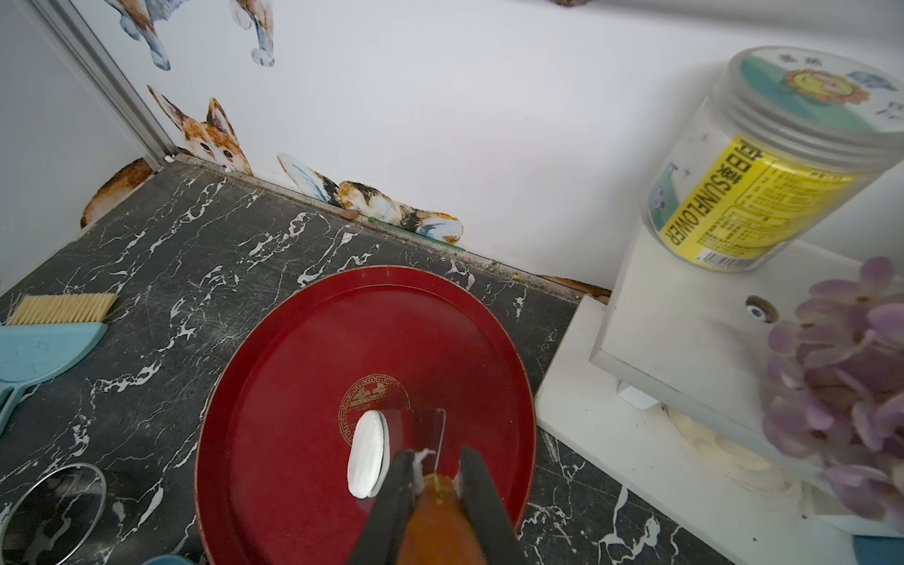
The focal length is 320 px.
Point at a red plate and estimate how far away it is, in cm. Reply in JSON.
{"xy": [293, 391], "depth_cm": 32.9}
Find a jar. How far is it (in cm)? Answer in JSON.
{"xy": [773, 161], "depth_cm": 15.1}
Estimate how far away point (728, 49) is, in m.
0.207
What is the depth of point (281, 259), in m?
0.425
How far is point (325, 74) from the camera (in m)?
0.343
